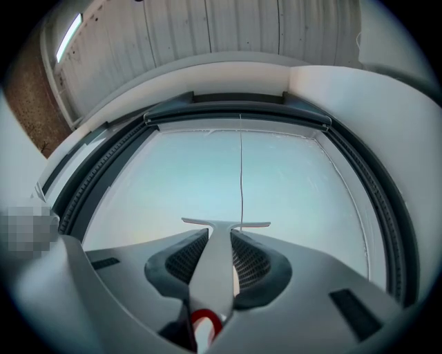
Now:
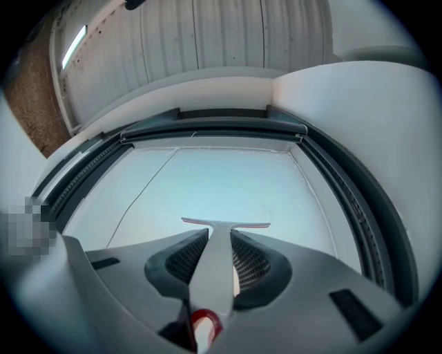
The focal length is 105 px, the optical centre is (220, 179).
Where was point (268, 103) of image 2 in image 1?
[284, 90]
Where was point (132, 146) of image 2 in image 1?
[157, 129]
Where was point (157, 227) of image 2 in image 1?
[231, 204]
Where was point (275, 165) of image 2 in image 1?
[308, 150]
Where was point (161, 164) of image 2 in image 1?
[202, 146]
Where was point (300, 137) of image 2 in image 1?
[327, 127]
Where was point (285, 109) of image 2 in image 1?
[304, 98]
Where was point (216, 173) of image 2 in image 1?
[265, 154]
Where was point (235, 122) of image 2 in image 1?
[275, 109]
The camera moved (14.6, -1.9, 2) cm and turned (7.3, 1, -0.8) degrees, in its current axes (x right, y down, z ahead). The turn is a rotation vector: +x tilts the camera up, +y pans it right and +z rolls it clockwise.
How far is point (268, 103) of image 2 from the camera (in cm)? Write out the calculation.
Same point in image 1: (284, 90)
Lens distortion: too large to triangulate
Depth ≈ 78.4 cm
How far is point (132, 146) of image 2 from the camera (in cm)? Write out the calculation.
Same point in image 1: (157, 129)
Lens distortion: too large to triangulate
Depth ≈ 45.3 cm
